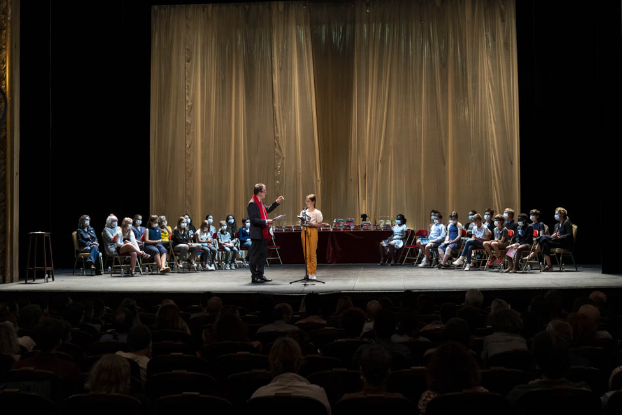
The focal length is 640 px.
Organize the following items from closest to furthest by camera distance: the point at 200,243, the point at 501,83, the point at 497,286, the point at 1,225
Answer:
the point at 497,286, the point at 1,225, the point at 200,243, the point at 501,83

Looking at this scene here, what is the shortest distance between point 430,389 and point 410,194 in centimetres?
1327

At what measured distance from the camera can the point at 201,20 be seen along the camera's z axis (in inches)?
647

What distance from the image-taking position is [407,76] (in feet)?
52.3

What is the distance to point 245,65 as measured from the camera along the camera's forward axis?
16.4 meters

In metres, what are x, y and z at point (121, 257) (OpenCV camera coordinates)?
(-3.57, 0.95, 12.08)

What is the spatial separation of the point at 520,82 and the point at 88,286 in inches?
437

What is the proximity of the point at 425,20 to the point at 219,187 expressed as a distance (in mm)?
6609

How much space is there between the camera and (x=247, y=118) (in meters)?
16.4

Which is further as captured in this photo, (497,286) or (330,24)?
(330,24)

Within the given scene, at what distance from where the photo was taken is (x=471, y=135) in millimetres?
15602

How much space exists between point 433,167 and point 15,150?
9.50 meters

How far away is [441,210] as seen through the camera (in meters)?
15.7

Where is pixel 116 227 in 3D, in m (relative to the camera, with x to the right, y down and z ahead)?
(-3.60, 0.37, 11.90)

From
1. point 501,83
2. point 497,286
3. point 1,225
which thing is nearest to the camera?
point 497,286

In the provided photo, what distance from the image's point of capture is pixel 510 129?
15.5 meters

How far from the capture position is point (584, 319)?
13.5 ft

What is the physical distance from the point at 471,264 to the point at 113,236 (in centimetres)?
693

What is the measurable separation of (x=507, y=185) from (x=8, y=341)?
1338 cm

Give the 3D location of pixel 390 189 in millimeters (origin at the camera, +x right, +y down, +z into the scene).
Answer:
(1976, -457, 15887)

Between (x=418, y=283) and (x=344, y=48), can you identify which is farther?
(x=344, y=48)

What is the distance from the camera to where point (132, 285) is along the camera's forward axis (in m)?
9.11
